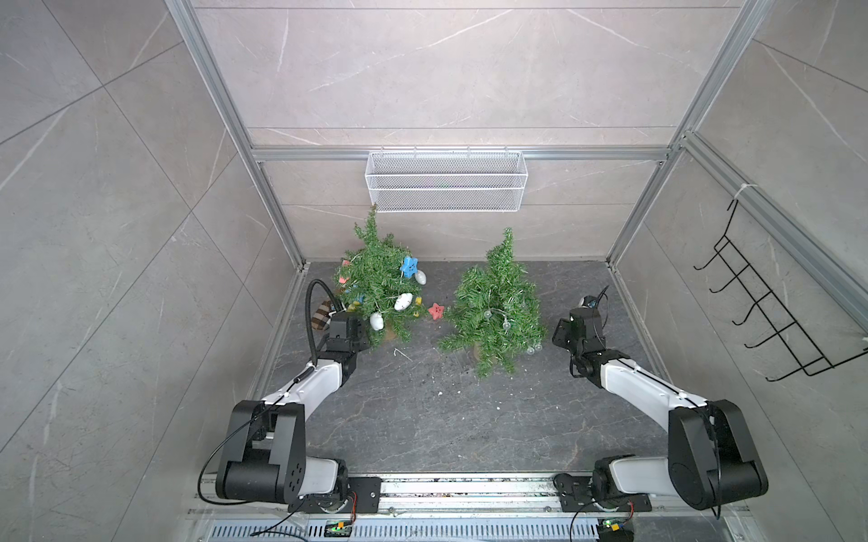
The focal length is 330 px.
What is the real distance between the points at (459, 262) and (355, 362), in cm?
63.9
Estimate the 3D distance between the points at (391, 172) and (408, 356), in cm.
55.8
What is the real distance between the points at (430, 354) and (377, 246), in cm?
39.2
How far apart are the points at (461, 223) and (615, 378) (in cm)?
72.0
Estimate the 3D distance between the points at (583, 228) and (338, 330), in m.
0.910
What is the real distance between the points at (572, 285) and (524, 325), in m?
0.513
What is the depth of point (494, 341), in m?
0.807
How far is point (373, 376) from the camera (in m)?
0.945
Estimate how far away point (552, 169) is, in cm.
99.8
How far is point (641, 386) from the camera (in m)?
0.544
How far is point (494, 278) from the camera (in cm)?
75.3
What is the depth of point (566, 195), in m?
1.069
